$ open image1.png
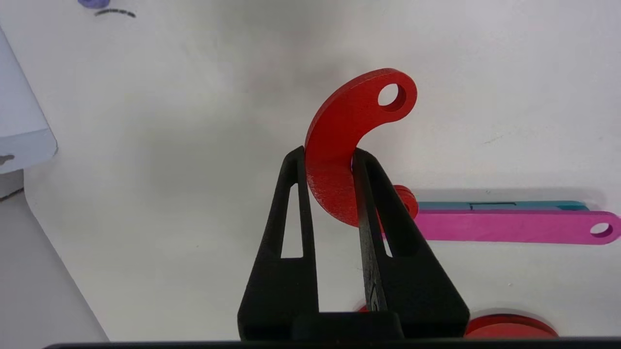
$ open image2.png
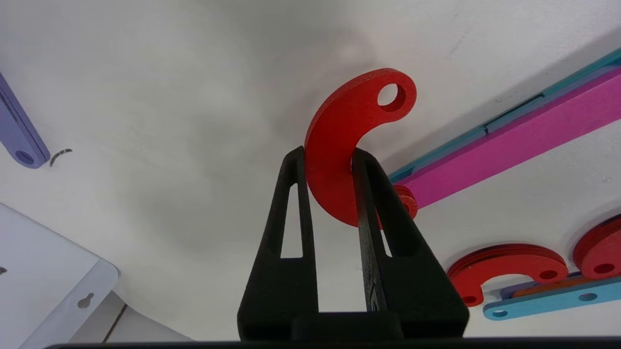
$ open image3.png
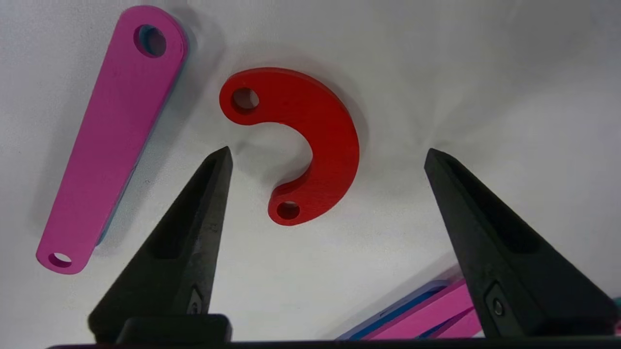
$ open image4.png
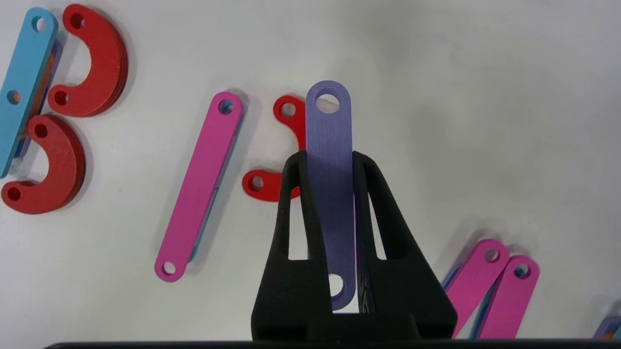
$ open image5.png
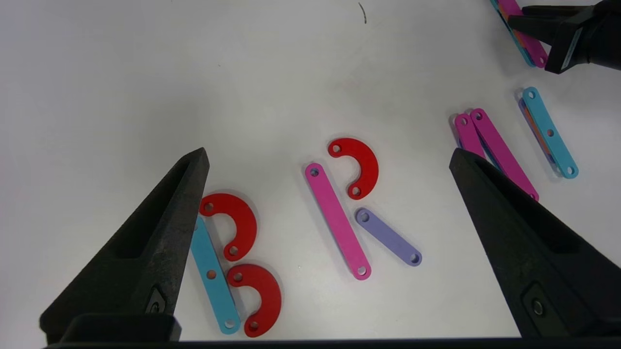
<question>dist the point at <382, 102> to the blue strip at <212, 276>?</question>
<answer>Straight-line distance, the point at <382, 102> to the blue strip at <212, 276>: 26.1 centimetres.</answer>
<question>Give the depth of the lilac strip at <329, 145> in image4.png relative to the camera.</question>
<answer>Looking through the camera, the lilac strip at <329, 145> in image4.png is about 12.3 centimetres away.</answer>
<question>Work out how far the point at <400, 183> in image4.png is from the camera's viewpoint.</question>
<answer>Measured from the camera, the point at <400, 183> in image4.png is 20.1 centimetres away.</answer>
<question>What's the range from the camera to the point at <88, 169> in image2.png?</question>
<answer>The camera sees the point at <88, 169> in image2.png at a depth of 19.8 centimetres.</answer>
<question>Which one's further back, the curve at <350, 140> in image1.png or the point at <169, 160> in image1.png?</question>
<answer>Depth comparison of the curve at <350, 140> in image1.png and the point at <169, 160> in image1.png: the farther is the point at <169, 160> in image1.png.</answer>
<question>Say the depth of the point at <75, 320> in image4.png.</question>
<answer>From the lens, the point at <75, 320> in image4.png is about 23.0 centimetres away.</answer>
